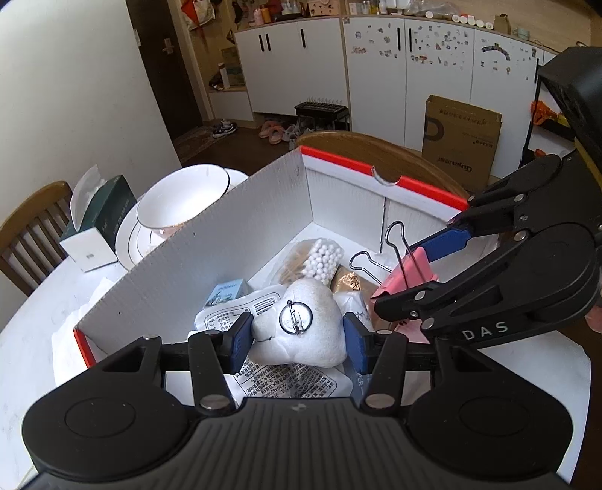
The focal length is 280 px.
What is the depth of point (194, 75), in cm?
234.9
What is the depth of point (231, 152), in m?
2.219
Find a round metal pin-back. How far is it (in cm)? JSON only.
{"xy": [295, 319], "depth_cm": 14.6}
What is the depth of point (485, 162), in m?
1.255
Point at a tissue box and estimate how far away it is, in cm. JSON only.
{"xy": [90, 245], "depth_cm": 33.3}
